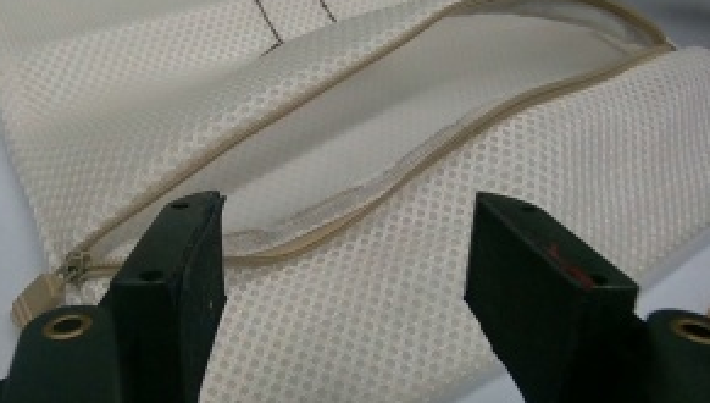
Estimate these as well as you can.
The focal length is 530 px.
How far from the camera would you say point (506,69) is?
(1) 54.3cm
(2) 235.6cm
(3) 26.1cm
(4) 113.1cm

(3)

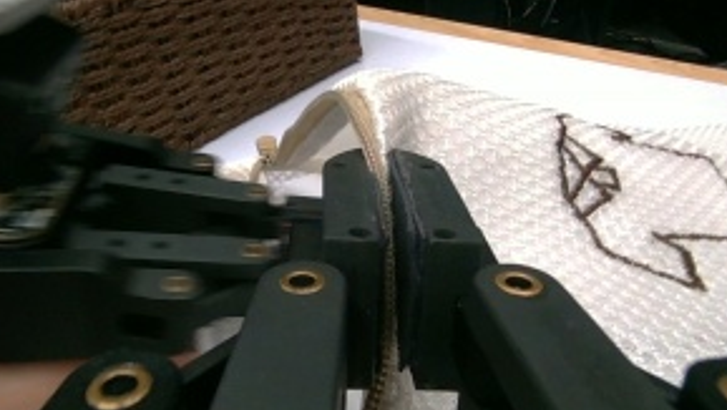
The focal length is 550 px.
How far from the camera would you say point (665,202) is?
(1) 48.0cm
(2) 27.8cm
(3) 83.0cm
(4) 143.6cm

(2)

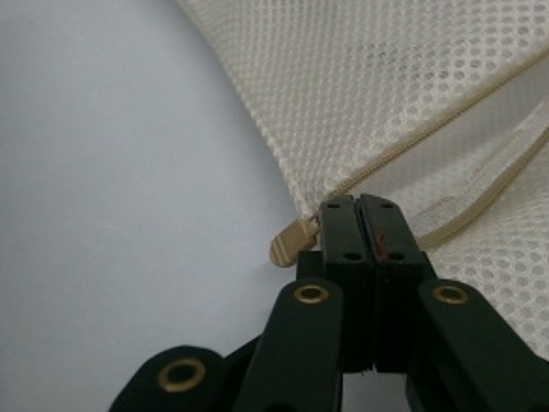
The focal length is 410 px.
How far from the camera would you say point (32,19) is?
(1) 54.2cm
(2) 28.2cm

(2)

